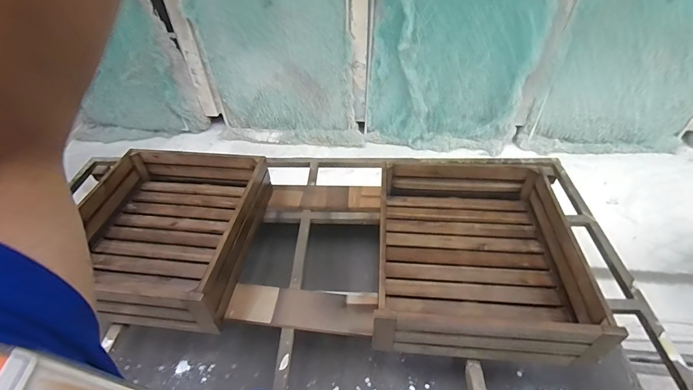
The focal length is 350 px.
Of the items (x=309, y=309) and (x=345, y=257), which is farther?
(x=345, y=257)

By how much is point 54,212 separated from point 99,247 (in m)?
1.148

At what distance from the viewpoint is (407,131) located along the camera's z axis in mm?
2430

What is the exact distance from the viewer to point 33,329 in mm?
148

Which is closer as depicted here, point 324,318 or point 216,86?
point 324,318

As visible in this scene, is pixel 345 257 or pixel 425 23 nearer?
pixel 345 257

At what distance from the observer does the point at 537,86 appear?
2226mm

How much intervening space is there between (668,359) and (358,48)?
6.296 feet

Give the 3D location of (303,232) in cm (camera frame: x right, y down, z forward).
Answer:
(-14.8, 12.7, 118.6)

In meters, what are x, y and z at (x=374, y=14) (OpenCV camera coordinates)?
(0.152, -1.000, 1.988)

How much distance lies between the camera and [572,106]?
2.236 metres

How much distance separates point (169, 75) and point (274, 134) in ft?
2.518

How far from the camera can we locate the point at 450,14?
1.941 metres

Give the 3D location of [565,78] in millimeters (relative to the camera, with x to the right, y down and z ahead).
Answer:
(1309, -697, 2149)

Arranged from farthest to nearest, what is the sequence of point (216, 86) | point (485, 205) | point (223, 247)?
point (216, 86) → point (485, 205) → point (223, 247)

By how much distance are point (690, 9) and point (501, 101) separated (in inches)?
36.48

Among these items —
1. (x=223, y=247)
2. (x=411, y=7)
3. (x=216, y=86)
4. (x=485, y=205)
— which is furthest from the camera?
(x=216, y=86)

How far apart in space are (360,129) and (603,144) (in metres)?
1.605

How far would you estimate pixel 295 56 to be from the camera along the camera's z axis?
7.242 ft

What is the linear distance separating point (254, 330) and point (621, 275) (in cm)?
114.5

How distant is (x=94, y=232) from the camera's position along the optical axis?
1131 millimetres

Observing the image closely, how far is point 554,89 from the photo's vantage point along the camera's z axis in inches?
86.88

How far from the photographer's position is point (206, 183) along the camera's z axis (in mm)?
1286
